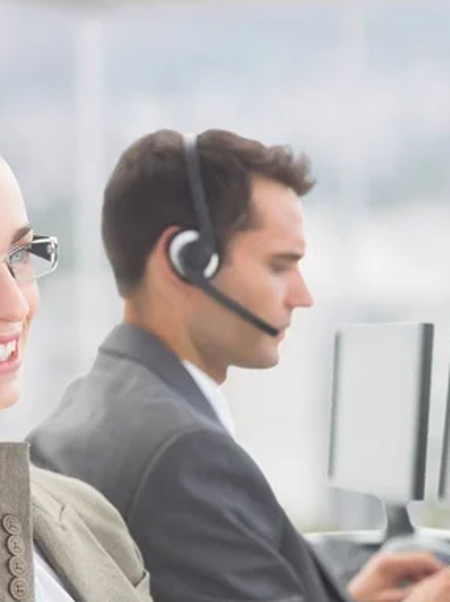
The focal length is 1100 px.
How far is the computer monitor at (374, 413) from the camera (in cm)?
217.0
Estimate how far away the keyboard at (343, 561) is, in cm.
217.6
